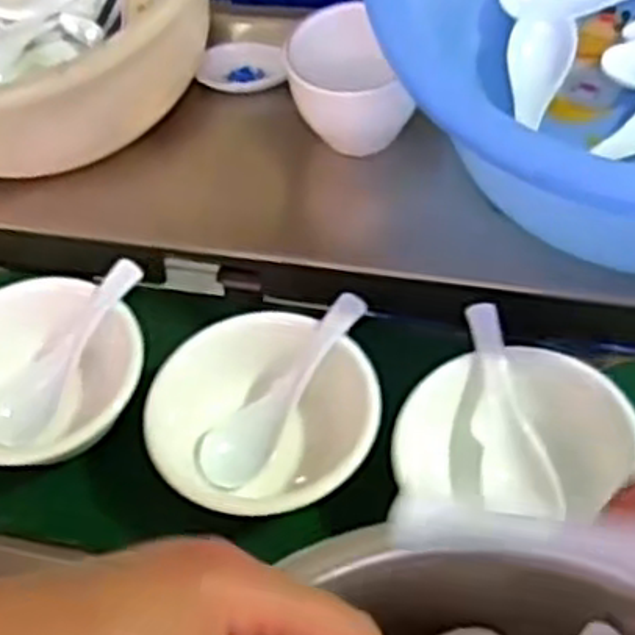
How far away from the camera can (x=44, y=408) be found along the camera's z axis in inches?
21.33

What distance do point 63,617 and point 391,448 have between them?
0.273 m

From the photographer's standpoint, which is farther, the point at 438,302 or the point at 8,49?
the point at 8,49

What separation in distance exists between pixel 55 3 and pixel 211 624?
0.513m

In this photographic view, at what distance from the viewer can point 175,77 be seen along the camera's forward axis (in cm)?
60.0

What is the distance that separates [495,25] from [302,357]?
0.247m

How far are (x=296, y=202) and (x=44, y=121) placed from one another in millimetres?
186

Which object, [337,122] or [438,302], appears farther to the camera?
[337,122]

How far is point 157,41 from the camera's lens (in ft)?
1.801

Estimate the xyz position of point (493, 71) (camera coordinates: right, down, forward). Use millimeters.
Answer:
(102, -142, 619)

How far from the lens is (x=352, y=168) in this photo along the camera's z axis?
0.646 meters

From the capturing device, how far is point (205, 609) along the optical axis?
0.237m

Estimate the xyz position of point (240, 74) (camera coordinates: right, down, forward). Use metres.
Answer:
(-0.049, -0.149, 0.653)

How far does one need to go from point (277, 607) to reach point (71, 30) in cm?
49.3

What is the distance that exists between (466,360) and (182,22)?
0.796 ft

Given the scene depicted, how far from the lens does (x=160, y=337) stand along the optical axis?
1.743 ft

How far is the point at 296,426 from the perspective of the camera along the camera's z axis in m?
0.515

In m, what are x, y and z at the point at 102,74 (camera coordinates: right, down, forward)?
(-0.111, -0.122, 0.530)

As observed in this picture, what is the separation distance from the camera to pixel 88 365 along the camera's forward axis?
1.849 ft

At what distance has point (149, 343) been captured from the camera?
0.527m
